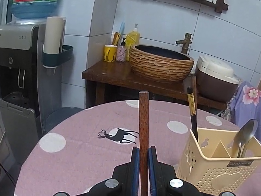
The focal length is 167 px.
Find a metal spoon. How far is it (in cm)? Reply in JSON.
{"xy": [245, 133], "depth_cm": 25.3}
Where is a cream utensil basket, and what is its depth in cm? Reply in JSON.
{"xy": [219, 166], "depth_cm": 20.7}
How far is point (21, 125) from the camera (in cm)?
74.8
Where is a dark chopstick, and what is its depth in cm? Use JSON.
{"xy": [192, 111], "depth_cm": 23.3}
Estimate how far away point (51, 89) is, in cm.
82.5
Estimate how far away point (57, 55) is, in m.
0.648
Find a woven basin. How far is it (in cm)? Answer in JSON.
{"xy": [161, 62], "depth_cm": 78.7}
